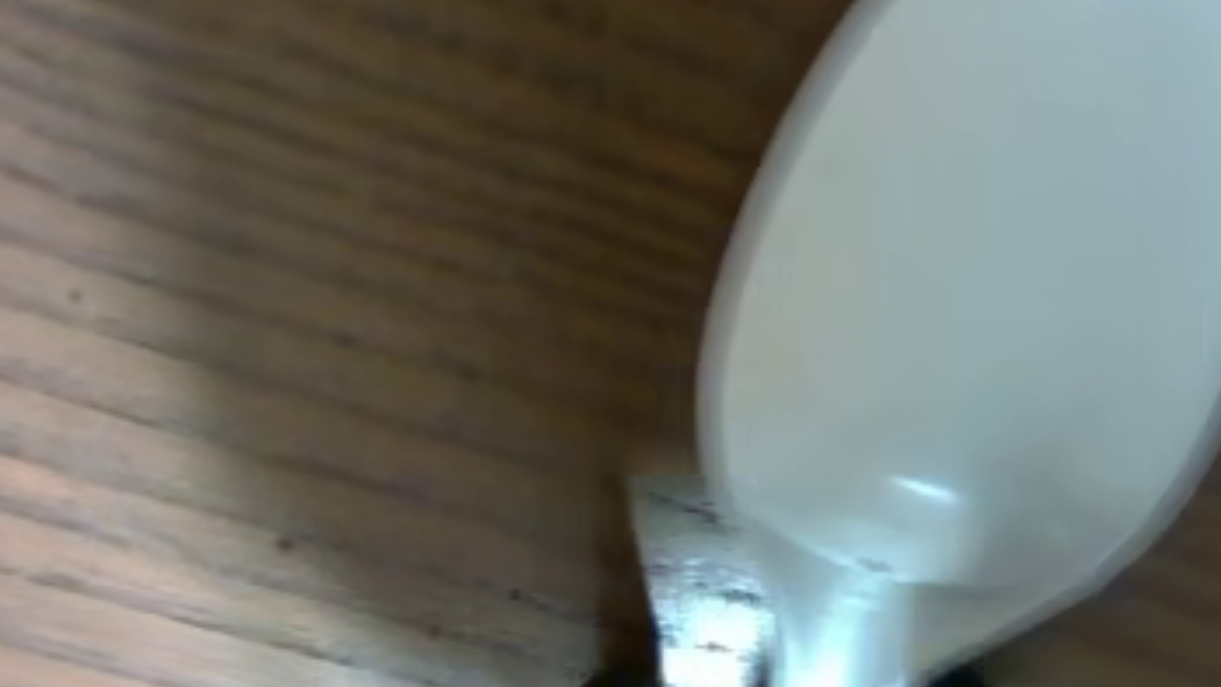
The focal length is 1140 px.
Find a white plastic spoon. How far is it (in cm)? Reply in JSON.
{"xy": [1020, 228], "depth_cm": 8.0}
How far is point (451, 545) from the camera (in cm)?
9.1
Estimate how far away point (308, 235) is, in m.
0.08
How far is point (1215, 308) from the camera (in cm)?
8.3
